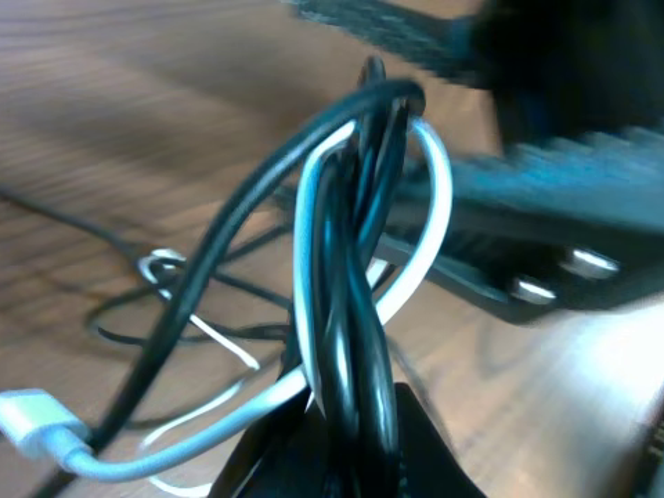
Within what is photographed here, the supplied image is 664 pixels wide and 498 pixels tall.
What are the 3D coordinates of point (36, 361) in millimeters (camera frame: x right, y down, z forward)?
(-169, 65, 270)

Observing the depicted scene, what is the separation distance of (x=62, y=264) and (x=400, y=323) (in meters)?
0.244

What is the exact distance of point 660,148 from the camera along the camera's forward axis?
0.255 feet

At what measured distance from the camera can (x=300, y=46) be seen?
44.2 centimetres

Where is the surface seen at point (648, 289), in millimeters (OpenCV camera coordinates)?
(64, 8, 86)

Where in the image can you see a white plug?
(25, 415)

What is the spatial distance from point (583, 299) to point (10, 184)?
334mm

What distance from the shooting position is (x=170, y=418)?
11.18 inches

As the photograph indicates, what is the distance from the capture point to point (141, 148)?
0.342 metres

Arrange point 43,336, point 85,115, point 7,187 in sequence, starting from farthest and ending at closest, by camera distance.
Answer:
point 85,115
point 7,187
point 43,336

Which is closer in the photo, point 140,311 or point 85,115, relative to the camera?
point 140,311

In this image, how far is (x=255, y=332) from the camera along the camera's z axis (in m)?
0.324

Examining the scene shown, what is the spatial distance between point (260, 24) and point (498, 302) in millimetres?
408

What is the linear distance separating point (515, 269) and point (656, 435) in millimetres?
464

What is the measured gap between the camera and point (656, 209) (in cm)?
7.4

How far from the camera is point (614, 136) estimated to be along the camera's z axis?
0.328ft

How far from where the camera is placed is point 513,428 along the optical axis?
1.228ft

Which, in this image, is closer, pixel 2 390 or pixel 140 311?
pixel 2 390
